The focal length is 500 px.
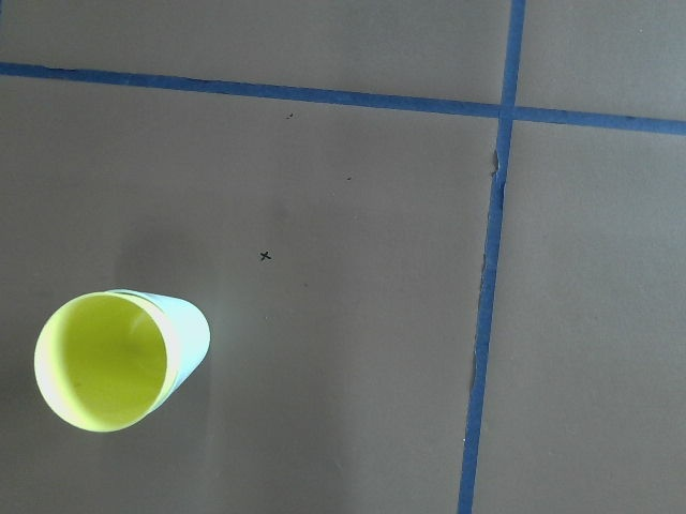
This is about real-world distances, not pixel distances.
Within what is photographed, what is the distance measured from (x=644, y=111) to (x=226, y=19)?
0.314m

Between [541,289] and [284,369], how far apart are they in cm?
19.5

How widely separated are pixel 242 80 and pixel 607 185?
27.8cm

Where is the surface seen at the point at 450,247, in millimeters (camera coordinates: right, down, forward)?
(77, -5, 360)

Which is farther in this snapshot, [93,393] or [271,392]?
[271,392]

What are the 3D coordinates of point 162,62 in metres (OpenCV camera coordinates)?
(-0.138, -0.147, 0.376)

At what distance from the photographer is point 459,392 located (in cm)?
35.7

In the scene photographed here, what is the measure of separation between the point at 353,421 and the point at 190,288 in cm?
15.5

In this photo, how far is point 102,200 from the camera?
37.6 centimetres

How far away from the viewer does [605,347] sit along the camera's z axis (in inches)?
13.87

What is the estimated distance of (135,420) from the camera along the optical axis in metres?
0.271

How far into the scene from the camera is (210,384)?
368 mm

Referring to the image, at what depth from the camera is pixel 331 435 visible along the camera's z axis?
0.362m

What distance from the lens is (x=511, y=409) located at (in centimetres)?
35.5

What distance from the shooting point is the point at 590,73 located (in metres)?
0.358

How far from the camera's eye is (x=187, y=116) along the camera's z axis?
0.374 metres

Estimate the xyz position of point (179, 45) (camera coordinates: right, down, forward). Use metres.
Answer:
(-0.125, -0.159, 0.376)

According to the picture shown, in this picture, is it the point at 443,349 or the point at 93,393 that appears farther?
the point at 443,349

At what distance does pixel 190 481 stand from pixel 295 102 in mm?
292

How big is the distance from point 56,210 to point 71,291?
63 mm
